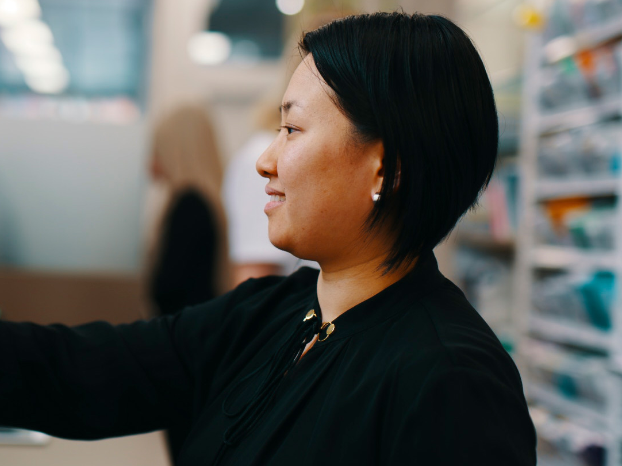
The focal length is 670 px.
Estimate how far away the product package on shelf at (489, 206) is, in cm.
290.4
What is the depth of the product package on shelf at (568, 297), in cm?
238.1
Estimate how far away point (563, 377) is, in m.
2.438
